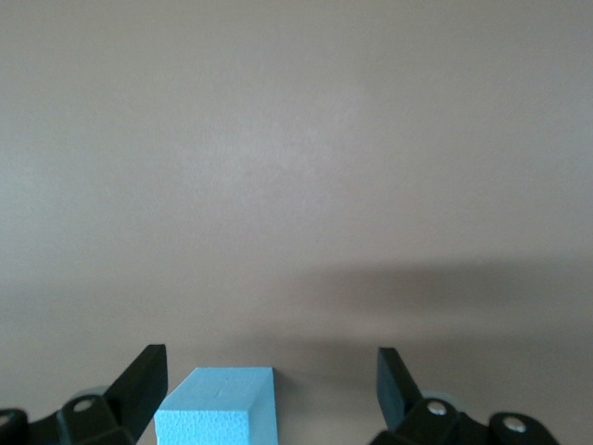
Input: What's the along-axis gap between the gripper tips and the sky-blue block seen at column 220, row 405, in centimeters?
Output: 3.1
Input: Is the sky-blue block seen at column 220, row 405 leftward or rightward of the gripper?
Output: left
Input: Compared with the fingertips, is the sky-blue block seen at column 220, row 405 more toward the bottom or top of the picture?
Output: bottom
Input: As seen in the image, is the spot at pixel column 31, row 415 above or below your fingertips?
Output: below
